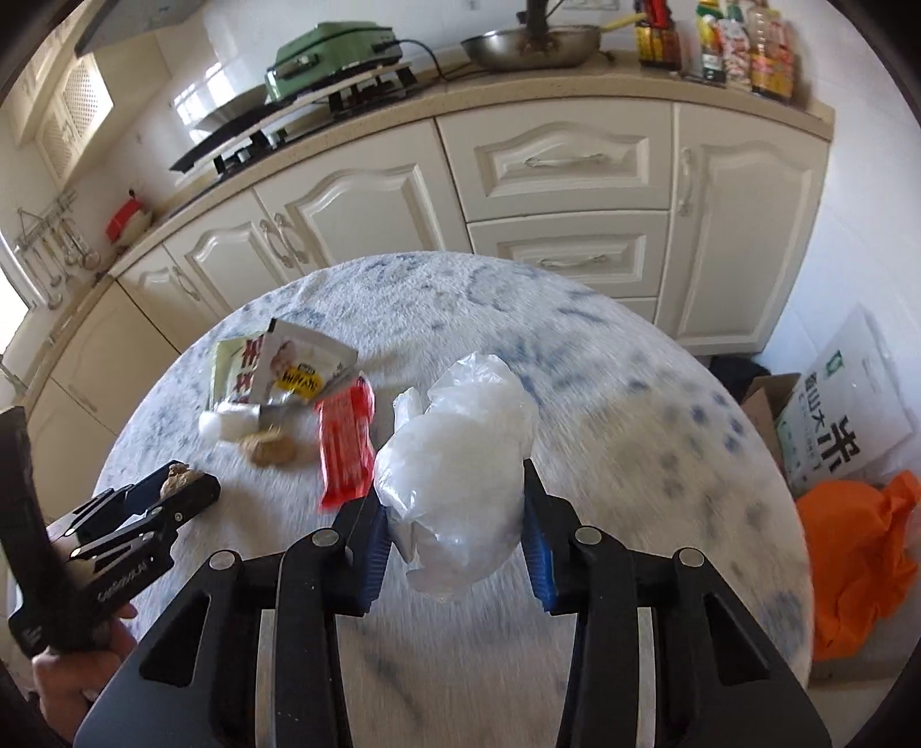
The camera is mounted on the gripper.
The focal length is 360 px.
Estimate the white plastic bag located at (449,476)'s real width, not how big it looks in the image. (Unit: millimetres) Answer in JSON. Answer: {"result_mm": 42}
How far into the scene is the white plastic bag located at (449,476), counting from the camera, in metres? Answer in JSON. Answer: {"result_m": 0.091}
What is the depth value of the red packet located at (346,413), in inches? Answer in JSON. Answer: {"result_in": 6.9}
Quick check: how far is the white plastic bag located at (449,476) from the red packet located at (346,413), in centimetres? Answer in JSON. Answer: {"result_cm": 10.0}
